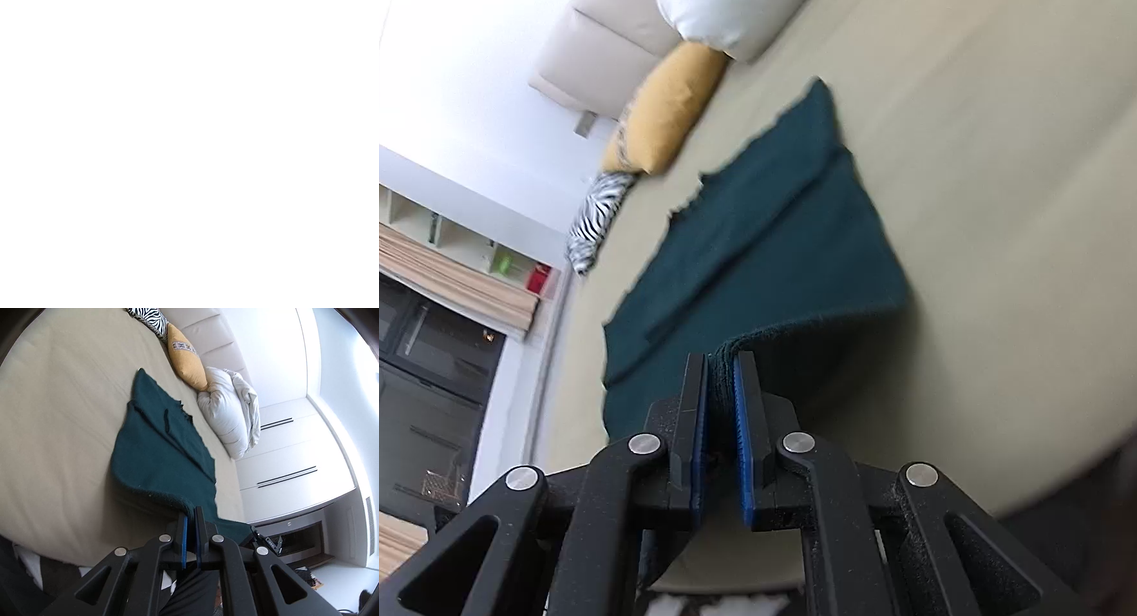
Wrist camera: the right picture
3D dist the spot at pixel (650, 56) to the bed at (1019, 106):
2.09 m
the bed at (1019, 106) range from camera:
0.22 m
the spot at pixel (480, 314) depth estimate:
2.55 m
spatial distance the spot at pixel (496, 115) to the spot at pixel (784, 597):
2.92 m
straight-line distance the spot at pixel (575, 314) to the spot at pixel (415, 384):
2.33 m
